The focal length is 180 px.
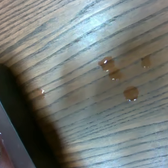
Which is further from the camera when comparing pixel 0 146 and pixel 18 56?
pixel 0 146

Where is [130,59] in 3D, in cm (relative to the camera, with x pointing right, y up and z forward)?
(4.0, 2.1, 15.3)

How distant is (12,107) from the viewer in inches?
5.90

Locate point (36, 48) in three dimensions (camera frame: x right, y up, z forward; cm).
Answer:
(-4.4, 3.3, 16.4)

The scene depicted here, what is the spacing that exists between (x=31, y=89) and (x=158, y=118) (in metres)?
0.124

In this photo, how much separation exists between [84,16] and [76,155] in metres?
0.137

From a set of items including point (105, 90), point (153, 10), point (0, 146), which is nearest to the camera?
point (153, 10)

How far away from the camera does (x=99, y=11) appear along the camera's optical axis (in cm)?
14.7

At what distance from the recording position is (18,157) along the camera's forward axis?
0.197m

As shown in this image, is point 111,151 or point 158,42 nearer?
point 158,42

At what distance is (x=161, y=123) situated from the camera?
16.4 cm

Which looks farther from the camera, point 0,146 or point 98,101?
point 0,146

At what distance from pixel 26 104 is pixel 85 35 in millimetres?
89

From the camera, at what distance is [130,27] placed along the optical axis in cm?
14.7

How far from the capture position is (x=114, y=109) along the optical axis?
0.550 ft

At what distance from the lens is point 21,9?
15.7 centimetres

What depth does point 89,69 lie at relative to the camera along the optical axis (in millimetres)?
162

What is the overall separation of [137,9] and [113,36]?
29mm

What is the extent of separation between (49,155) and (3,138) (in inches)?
2.18

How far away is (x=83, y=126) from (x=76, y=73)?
5.3cm

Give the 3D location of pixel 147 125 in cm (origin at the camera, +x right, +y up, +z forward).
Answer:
(5.9, -3.8, 16.6)

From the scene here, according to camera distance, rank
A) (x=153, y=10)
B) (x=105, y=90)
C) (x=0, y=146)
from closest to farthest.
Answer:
(x=153, y=10) < (x=105, y=90) < (x=0, y=146)

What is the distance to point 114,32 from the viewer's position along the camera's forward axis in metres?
0.150
